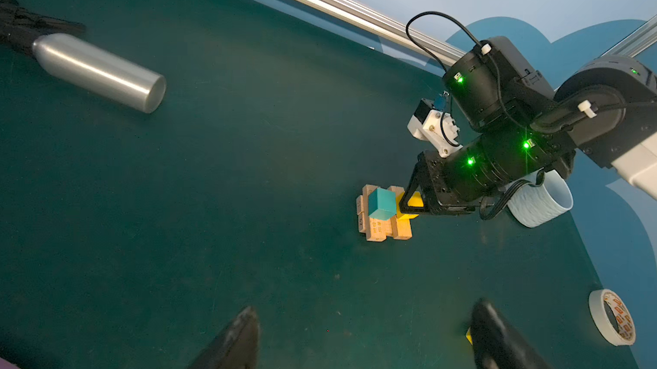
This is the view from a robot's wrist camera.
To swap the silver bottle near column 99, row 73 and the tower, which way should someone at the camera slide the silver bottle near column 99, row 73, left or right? right
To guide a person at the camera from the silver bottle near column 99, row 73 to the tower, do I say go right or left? right
